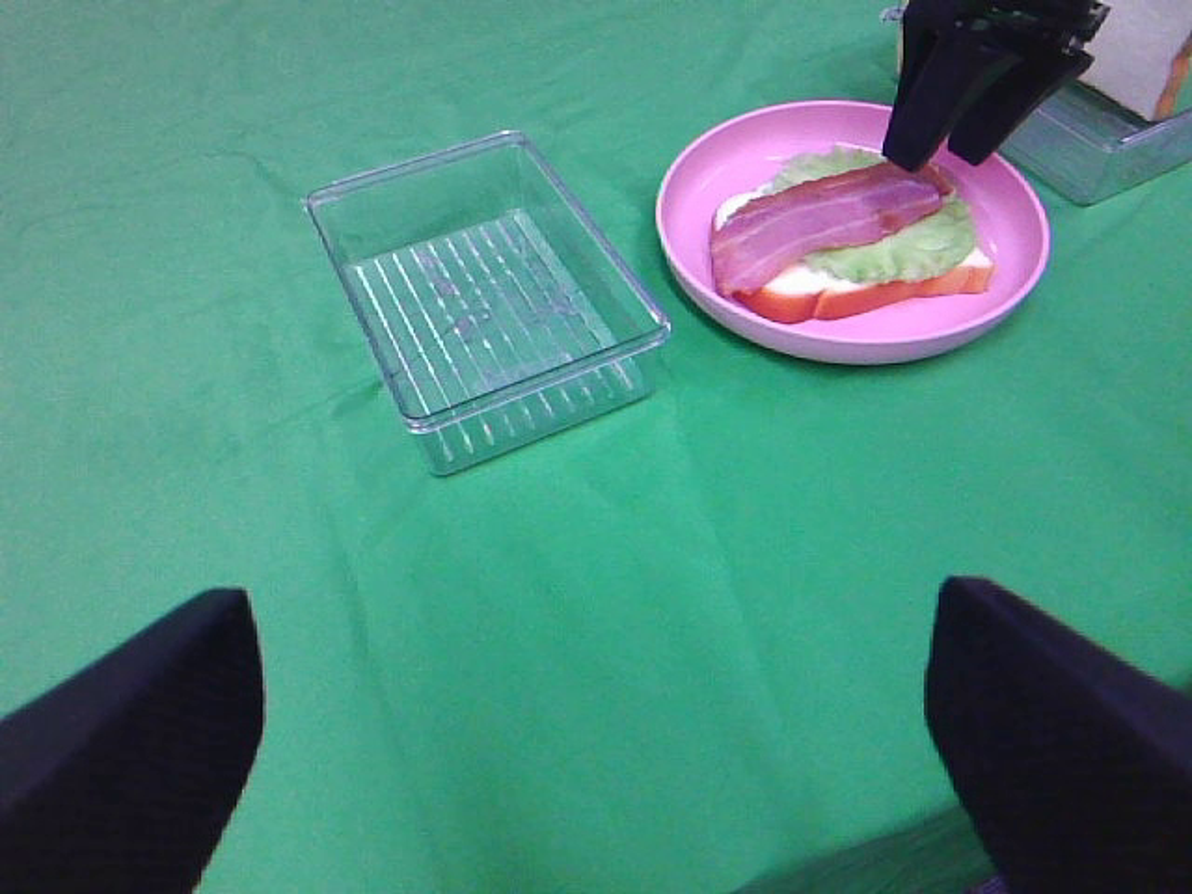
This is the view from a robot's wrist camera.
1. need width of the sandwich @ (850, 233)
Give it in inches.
Approximately 5.8 inches.
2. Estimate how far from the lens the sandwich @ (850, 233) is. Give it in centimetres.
Roughly 49.8 centimetres.
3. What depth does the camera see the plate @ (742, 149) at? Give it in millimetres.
It's 573 millimetres away.
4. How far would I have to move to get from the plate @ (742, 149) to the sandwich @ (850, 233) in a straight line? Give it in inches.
Close to 4.3 inches.
